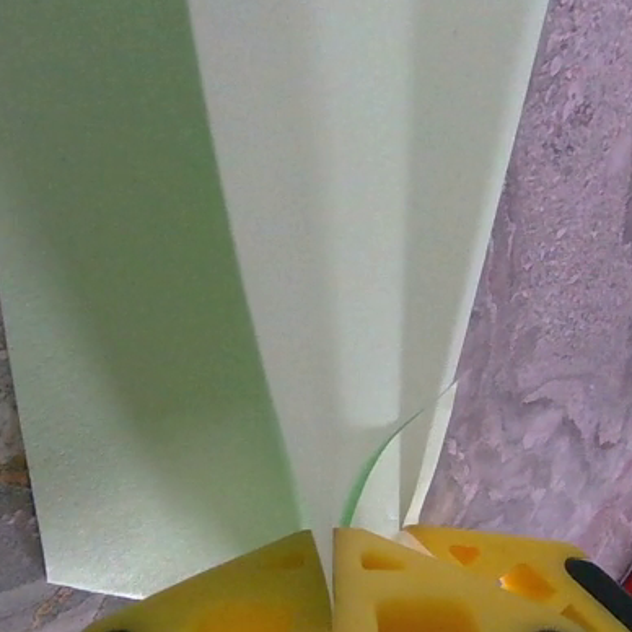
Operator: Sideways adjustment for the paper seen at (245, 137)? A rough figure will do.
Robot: Left: 11 millimeters.
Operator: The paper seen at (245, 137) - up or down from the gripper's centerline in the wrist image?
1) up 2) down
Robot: 1) up
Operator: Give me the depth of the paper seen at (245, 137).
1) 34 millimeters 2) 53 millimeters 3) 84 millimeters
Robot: 3) 84 millimeters
